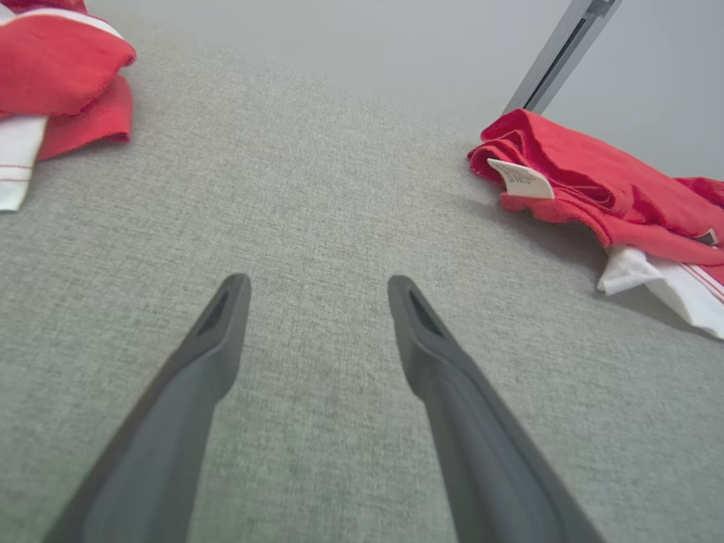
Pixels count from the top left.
depth of the point at [555, 175] = 0.223 m
nearer of the point at [185, 470] and the point at [209, 231] = the point at [185, 470]
closer: the point at [32, 157] or the point at [100, 102] = the point at [32, 157]
